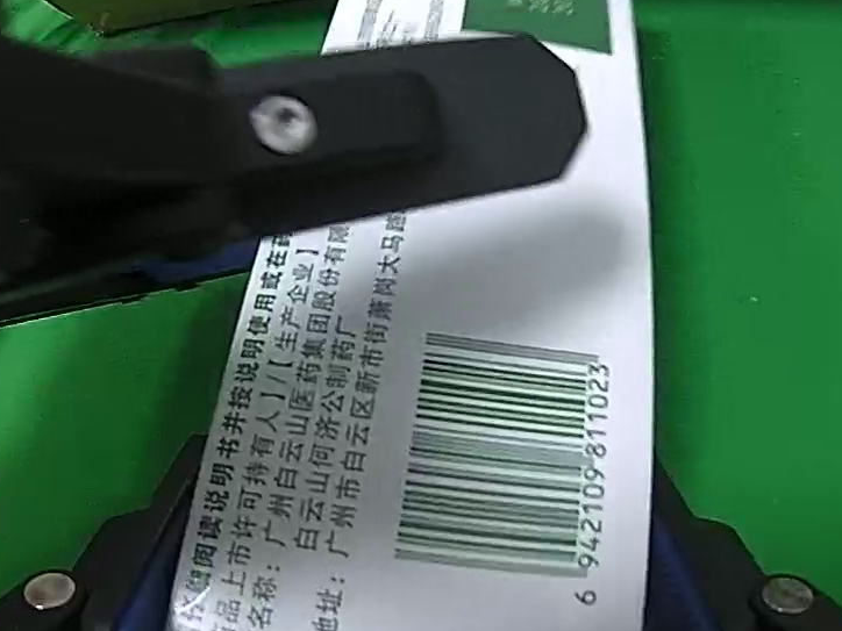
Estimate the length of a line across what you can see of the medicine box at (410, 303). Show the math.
True size ≈ 5.8 cm
Endpoints: (248, 283), (653, 334)
Size in pixels = √((653 − 248)² + (334 − 283)²) = 408 px
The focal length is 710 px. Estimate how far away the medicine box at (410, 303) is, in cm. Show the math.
Depth = focal length × true size / size in pixels = 710 × 5.8 / 408 = 10.1 cm
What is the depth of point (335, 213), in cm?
7.8
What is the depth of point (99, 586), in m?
0.074
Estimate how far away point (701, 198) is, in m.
0.144
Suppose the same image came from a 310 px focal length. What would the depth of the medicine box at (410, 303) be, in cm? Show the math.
Depth = focal length × true size / size in pixels = 310 × 5.8 / 408 = 4.4 cm
